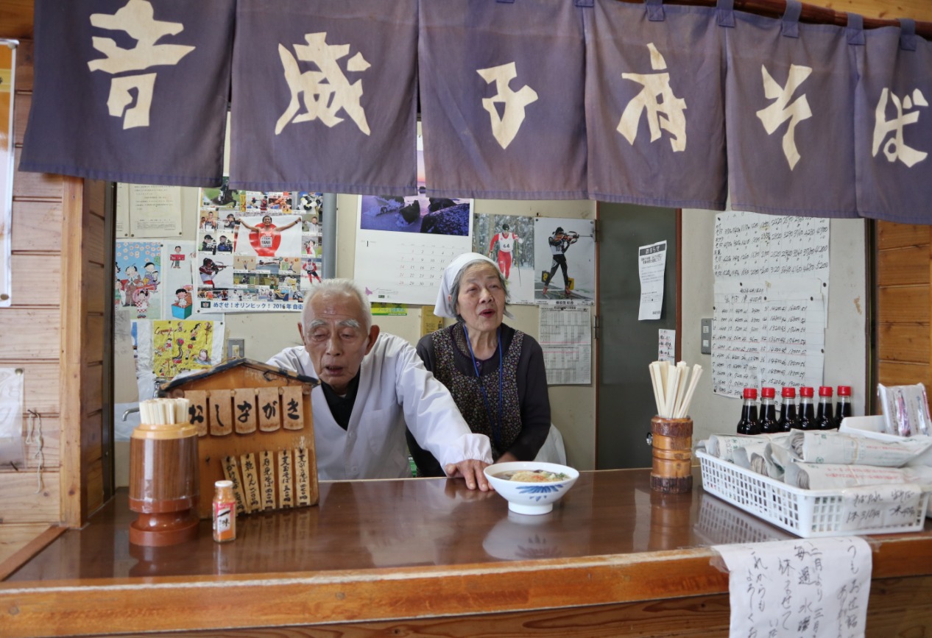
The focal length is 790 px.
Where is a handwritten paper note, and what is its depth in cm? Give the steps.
Pixel: (768, 301)
Edge pixels: (763, 385), (775, 215)
Span in pixels = sqrt((775 - 763)**2 + (385 - 215)**2) = 170 px
True span ~ 48.4 cm
Depth = focal length * true span / span in pixels = 790 * 48.4 / 170 = 224.9 cm
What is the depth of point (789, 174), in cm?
170.7
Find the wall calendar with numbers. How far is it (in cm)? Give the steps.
Pixel: (409, 245)
Edge pixels: (359, 283), (470, 200)
Span in pixels = sqrt((470 - 359)**2 + (283 - 200)**2) = 139 px
True span ~ 53.3 cm
Depth = focal length * true span / span in pixels = 790 * 53.3 / 139 = 302.9 cm
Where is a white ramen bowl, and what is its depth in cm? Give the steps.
Pixel: (530, 490)
Edge pixels: (489, 480), (571, 486)
Span in pixels = sqrt((571 - 489)**2 + (486 - 480)**2) = 82 px
True span ~ 16.0 cm
Depth = focal length * true span / span in pixels = 790 * 16.0 / 82 = 154.1 cm
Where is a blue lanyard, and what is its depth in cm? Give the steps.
Pixel: (482, 388)
Edge pixels: (464, 323), (500, 444)
Span in pixels = sqrt((500 - 464)**2 + (444 - 323)**2) = 126 px
True span ~ 36.8 cm
Depth = focal length * true span / span in pixels = 790 * 36.8 / 126 = 230.7 cm
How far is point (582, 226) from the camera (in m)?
3.28
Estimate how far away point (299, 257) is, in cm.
291.2
